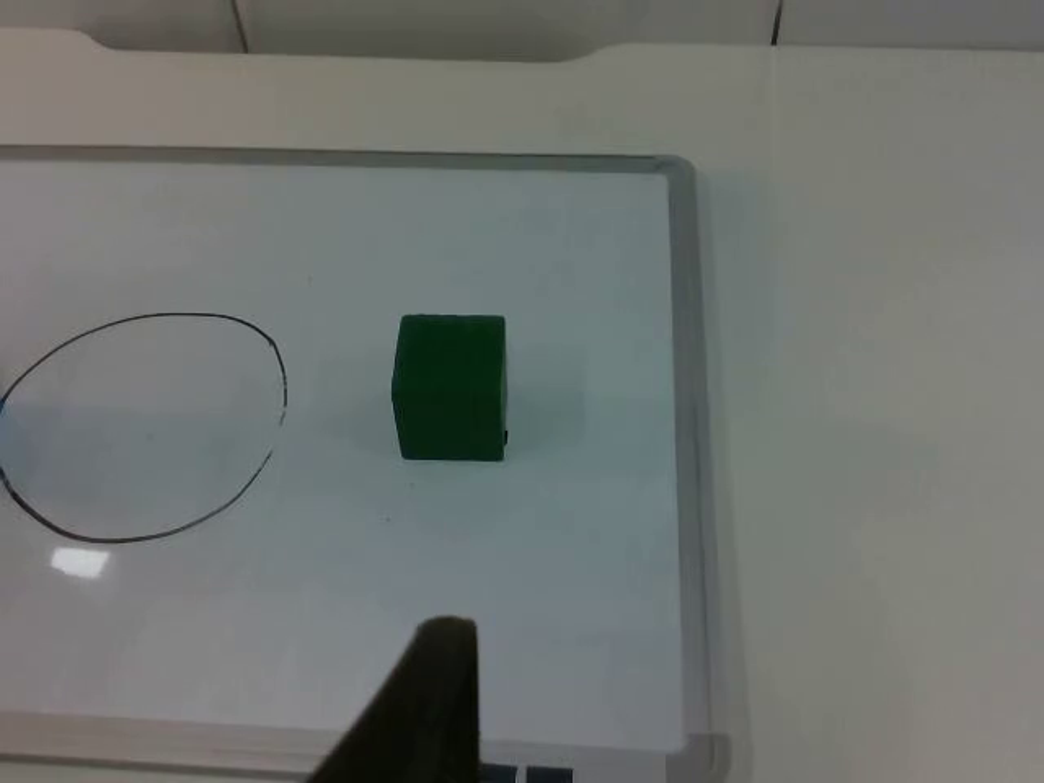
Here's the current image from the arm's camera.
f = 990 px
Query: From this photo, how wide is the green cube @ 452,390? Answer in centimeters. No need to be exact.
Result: 5 cm.
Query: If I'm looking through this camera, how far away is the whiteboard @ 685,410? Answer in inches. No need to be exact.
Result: 19 in.
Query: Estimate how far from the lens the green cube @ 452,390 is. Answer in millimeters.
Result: 428 mm.
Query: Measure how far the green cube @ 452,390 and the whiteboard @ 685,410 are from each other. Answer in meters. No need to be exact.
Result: 0.12 m.
